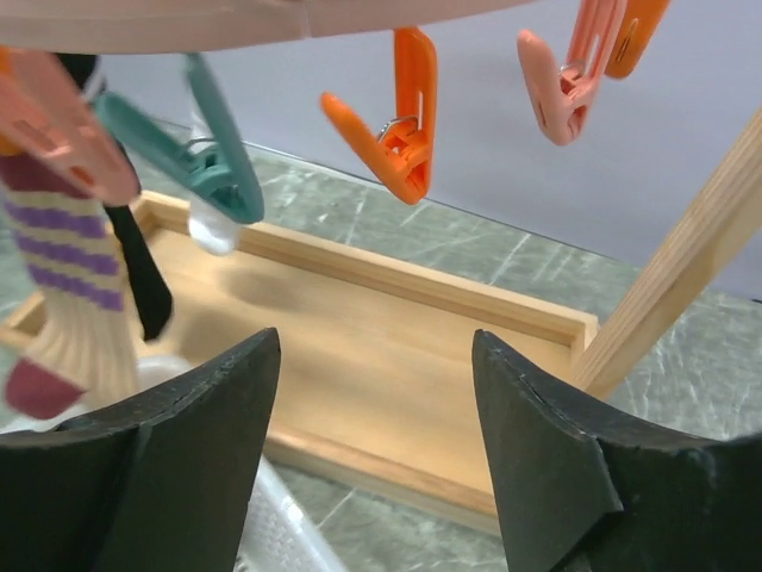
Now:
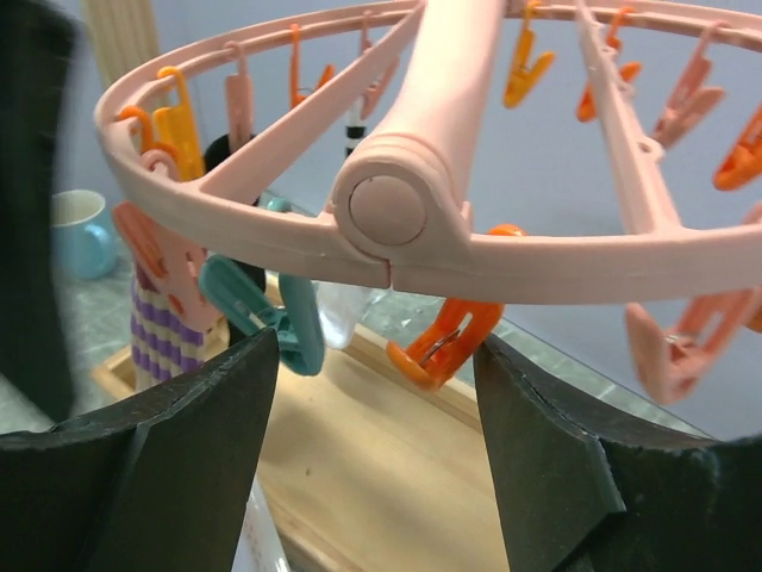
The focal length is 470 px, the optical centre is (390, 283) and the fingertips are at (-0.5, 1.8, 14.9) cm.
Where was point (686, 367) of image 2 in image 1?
[576, 96]
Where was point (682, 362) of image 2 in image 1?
[573, 93]
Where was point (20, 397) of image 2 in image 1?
out of view
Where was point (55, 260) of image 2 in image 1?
out of view
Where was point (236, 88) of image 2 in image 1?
out of view
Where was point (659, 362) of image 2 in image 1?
[553, 94]
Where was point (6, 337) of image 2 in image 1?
out of view
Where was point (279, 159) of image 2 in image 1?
out of view
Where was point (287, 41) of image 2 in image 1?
out of view
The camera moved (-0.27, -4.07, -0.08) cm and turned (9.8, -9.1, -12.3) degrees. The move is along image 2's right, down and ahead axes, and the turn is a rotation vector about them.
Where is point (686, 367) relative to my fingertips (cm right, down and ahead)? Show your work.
Same point in image 1: (576, 96)
Lens distortion: small
Without the rotation = (576, 96) rotated by (-9.8, 9.1, 12.3) degrees = (687, 225)
Disparity in y = 225 − 367 = -142 px
Pixels from centre = 225 − 283 = -58 px
Depth = (focal length × move down − pixels from centre × move ahead) / disparity = (470 × (-4.07) − (-58) × (-0.08)) / (-142) = (-1912.9 − 4.64) / (-142) = -1917.54 / (-142) = 13.5 cm
Right of the camera = (x − centre x) × depth / focal length = (686 − 390) × 13.5 / 470 = 8.5 cm
Down from the camera = (y − centre y) × depth / focal length = (367 − 283) × 13.5 / 470 = 2.4 cm
Offset = (right, down, depth) − fingertips = (8.5, 2.4, 13.5) − (-0.5, 1.8, 14.9) = (9.0, 0.6, -1.4) cm
Between the fingers? no
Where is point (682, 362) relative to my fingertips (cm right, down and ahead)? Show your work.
Same point in image 1: (573, 93)
Lens distortion: small
Without the rotation = (573, 93) rotated by (-9.8, 9.1, 12.3) degrees = (684, 221)
Disparity in y = 221 − 362 = -141 px
Pixels from centre = 221 − 283 = -62 px
Depth = (focal length × move down − pixels from centre × move ahead) / disparity = (470 × (-4.07) − (-62) × (-0.08)) / (-141) = (-1912.9 − 4.96) / (-141) = -1917.86 / (-141) = 13.6 cm
Right of the camera = (x − centre x) × depth / focal length = (682 − 390) × 13.6 / 470 = 8.4 cm
Down from the camera = (y − centre y) × depth / focal length = (362 − 283) × 13.6 / 470 = 2.3 cm
Offset = (right, down, depth) − fingertips = (8.4, 2.3, 13.6) − (-0.5, 1.8, 14.9) = (8.9, 0.5, -1.3) cm
Between the fingers? no
